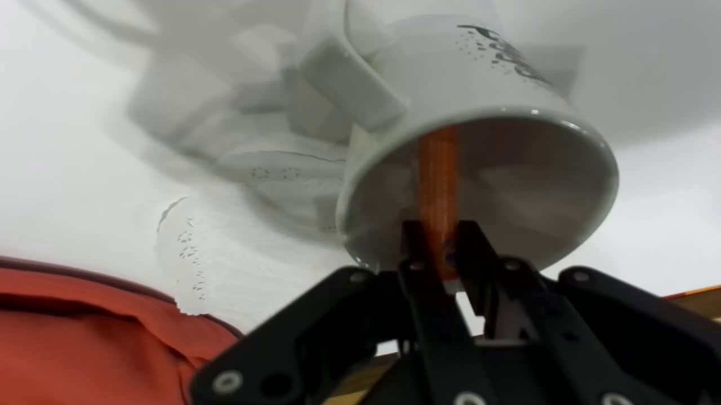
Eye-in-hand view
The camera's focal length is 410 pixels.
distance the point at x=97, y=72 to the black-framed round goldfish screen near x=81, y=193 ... Not in the image.
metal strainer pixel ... Not in view.
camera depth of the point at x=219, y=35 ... 7.2 inches.
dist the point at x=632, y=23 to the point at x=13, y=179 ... 13.1 inches.
